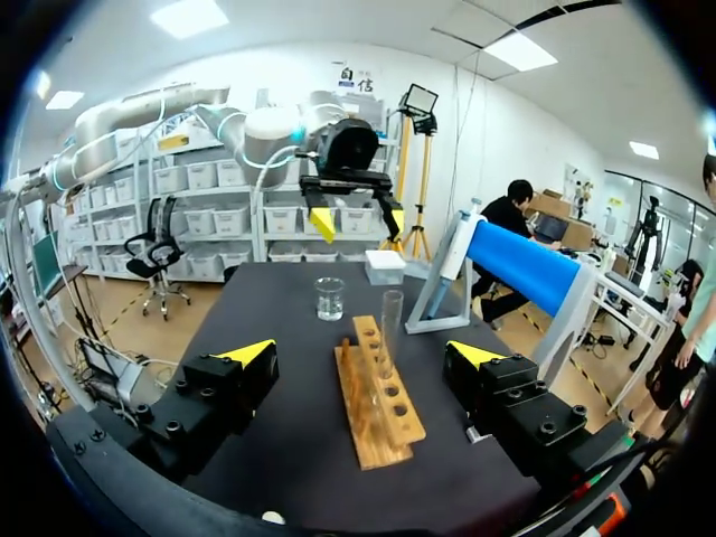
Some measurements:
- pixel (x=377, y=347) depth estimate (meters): 0.34
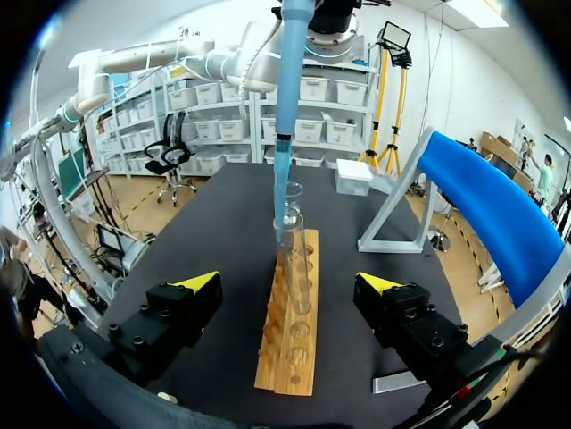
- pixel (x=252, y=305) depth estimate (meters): 0.27
